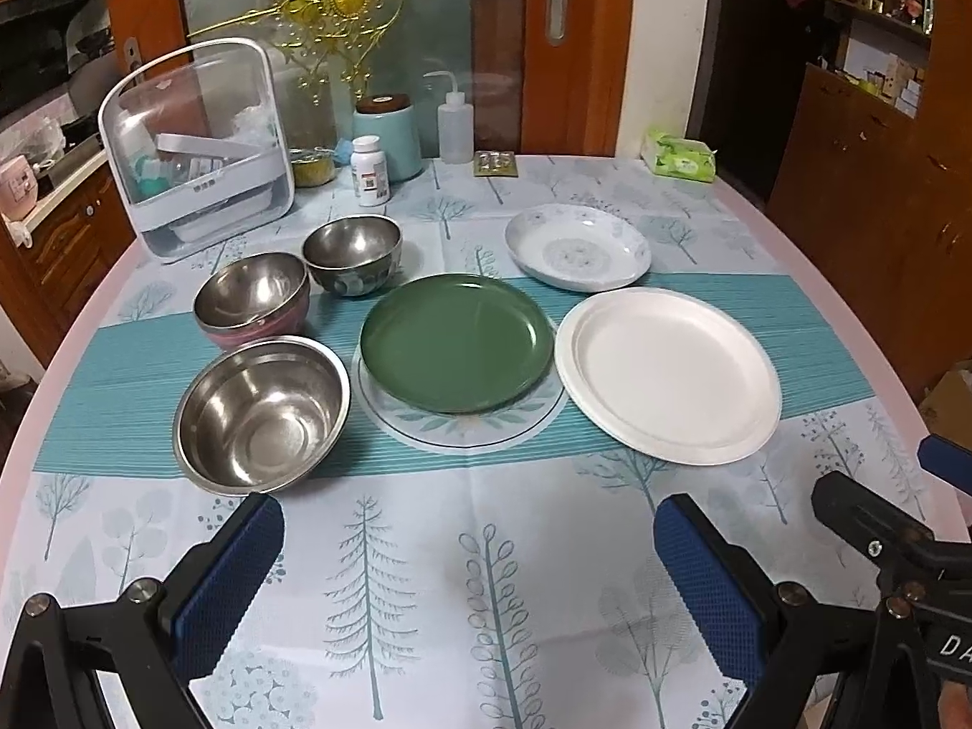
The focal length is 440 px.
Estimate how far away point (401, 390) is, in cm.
36.9
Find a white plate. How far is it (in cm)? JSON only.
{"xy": [660, 369], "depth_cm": 39.2}
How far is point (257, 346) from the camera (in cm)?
35.3
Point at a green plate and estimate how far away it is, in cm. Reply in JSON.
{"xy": [449, 343], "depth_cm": 41.2}
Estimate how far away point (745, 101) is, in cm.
215.3
